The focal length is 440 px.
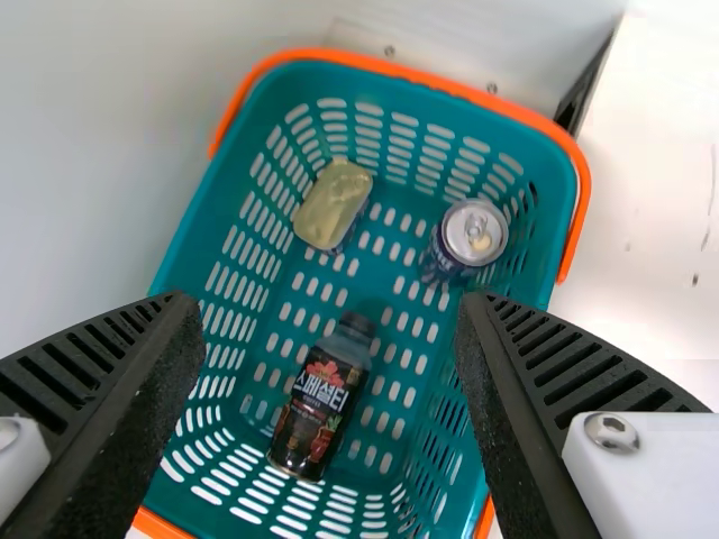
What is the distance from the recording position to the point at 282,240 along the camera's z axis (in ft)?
1.527

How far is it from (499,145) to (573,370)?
31.9 cm

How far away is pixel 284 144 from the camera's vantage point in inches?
15.71

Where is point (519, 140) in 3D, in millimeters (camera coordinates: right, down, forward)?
(128, -97, 349)

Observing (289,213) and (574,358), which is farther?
(289,213)

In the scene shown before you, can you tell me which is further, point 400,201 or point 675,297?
point 400,201

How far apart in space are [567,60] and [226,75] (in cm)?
36.5

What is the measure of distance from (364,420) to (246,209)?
0.256 meters

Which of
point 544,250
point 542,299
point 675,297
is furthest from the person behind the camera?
point 675,297

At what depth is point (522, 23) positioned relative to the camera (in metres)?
0.461

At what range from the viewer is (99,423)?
2.85 inches

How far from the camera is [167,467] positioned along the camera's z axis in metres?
0.339

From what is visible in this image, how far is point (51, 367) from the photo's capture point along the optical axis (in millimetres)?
82

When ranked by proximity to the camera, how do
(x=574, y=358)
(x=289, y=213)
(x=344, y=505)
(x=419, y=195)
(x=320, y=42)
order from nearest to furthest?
(x=574, y=358), (x=344, y=505), (x=289, y=213), (x=419, y=195), (x=320, y=42)

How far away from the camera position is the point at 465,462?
0.296 metres

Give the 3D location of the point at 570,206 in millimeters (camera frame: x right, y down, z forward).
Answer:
(148, -40, 307)

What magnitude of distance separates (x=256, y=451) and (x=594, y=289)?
1.155 feet

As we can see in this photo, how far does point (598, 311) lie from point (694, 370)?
0.084m

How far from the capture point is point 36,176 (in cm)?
29.1

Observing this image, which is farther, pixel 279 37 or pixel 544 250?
pixel 279 37

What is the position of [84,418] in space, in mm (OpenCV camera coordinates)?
(-46, 26, 73)

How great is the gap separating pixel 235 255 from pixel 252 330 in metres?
0.111

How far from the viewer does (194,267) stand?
329 mm
